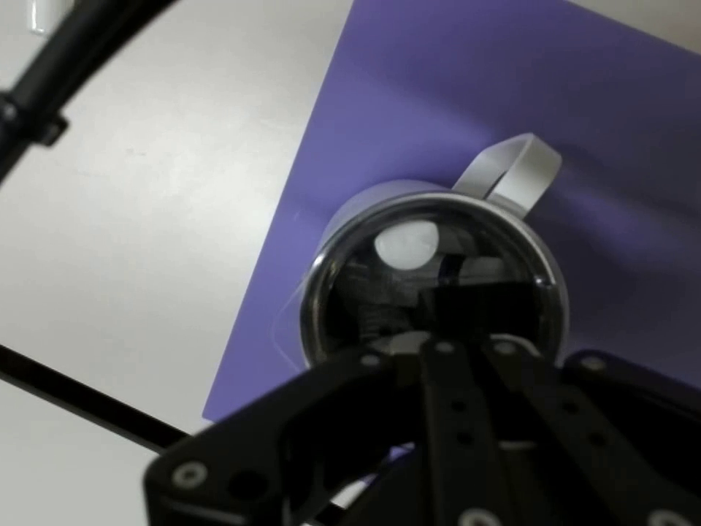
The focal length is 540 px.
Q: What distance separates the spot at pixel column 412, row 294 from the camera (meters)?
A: Seen from the camera, the spot at pixel column 412, row 294 lies at a depth of 0.191m.
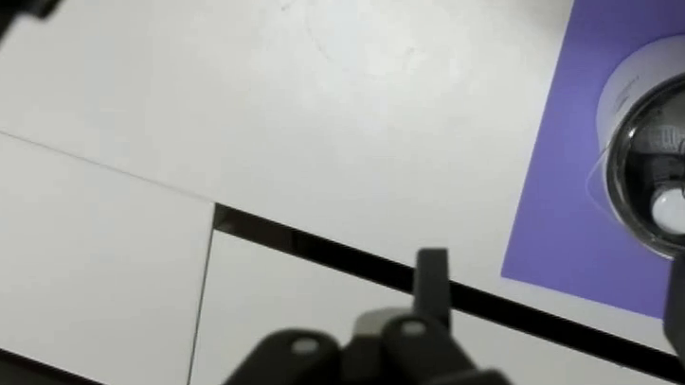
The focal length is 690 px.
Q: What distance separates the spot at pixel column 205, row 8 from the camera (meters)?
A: Seen from the camera, the spot at pixel column 205, row 8 lies at a depth of 0.413m.
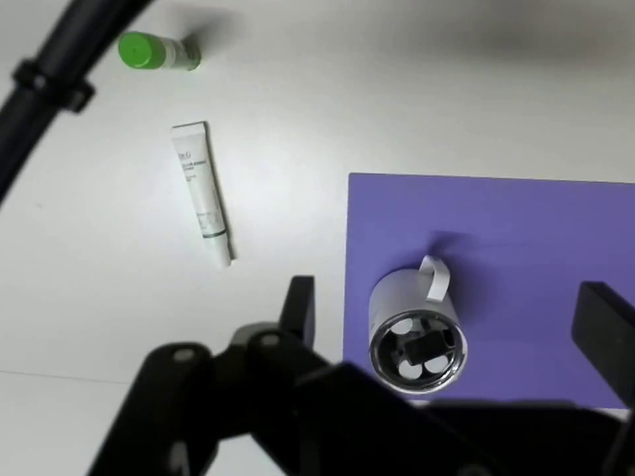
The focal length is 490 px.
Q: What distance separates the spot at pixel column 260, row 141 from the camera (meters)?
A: Seen from the camera, the spot at pixel column 260, row 141 lies at a depth of 0.471m.
